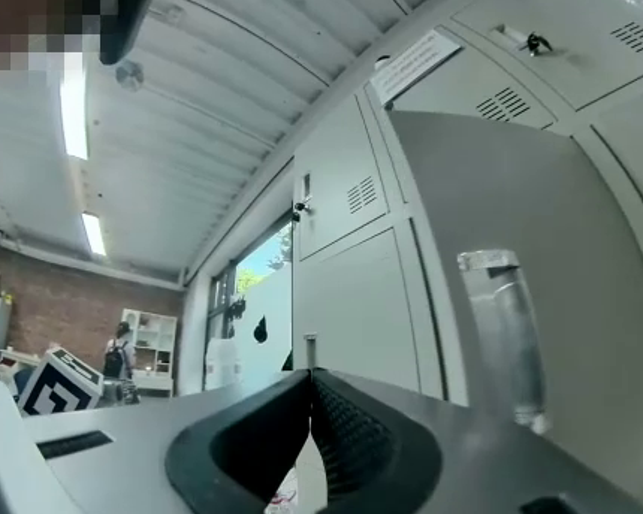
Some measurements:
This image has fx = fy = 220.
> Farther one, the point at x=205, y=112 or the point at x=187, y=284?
The point at x=187, y=284.
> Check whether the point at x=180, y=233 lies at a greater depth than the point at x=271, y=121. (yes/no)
Yes.
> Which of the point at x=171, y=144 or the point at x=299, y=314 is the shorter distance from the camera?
The point at x=299, y=314.
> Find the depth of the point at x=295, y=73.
135 cm.
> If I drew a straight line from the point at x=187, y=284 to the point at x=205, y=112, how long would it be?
365 cm.
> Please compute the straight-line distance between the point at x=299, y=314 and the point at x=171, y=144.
214 cm.
